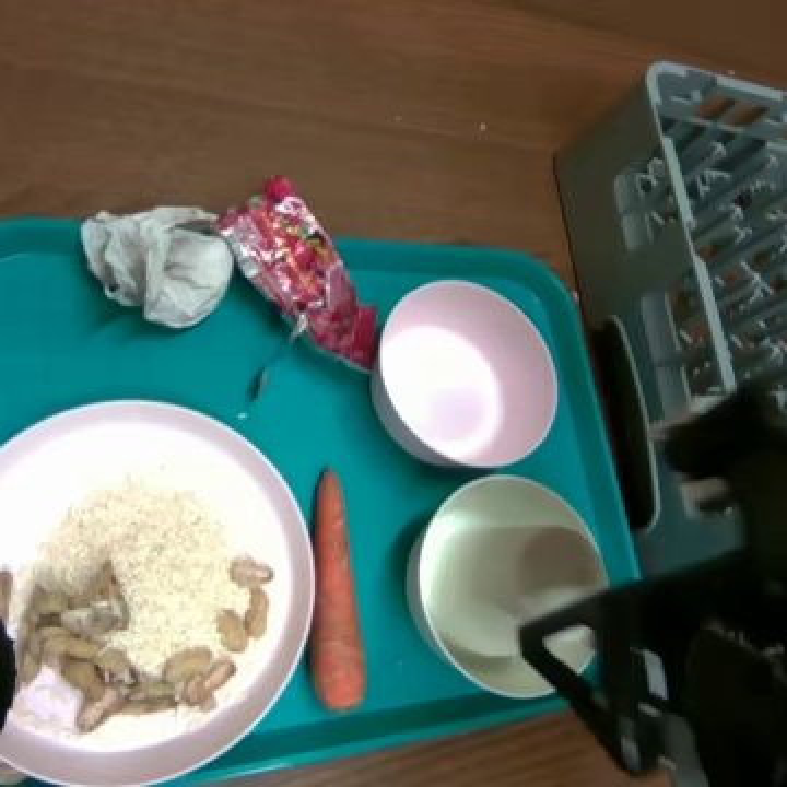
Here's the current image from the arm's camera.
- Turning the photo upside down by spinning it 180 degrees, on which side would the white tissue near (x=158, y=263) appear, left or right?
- Right.
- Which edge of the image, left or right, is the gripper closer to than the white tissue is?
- Right.
